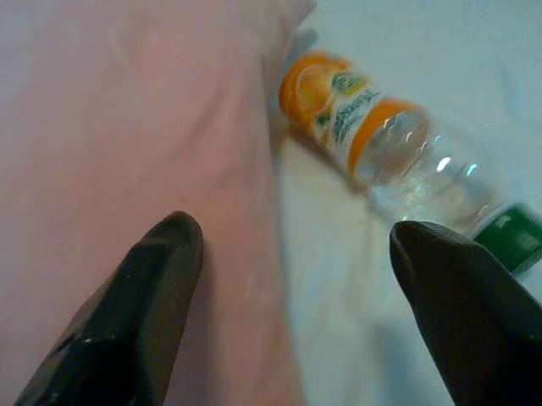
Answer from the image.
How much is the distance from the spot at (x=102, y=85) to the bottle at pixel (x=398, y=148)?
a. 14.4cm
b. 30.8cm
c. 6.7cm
a
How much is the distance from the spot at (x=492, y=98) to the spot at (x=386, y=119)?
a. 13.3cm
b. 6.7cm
a
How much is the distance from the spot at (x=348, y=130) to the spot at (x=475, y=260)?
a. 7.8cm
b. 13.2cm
b
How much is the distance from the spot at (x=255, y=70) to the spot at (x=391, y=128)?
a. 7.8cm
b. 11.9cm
a
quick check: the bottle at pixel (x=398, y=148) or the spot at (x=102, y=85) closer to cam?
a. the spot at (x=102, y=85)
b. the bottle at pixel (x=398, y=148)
a
